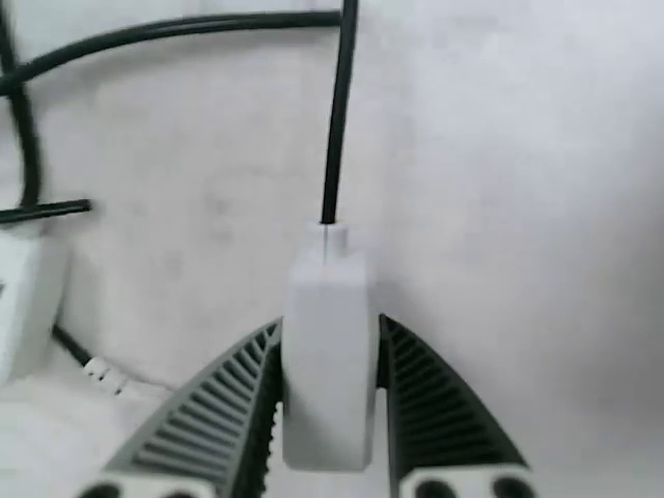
Q1. Check whether the distance from the camera to the point at <519, 472> exceeds 0.1 metres. (Y/N)
A1. N

Q2. Depth of the point at <112, 337> minus depth of the point at <386, 63>? I need it in meters. Digits only.
A2. 0.039

Q3. How much extra depth does the point at <132, 264> have over the point at <234, 74>? I need it in meters. Digits only.
A3. 0.023

Q4. closer to camera: the point at <493, 287> or the point at <521, 45>?
A4. point at <521, 45>

Q5. Can you measure the point at <234, 74> to the point at <386, 63>? I need it in meters. Digits only.
A5. 0.042

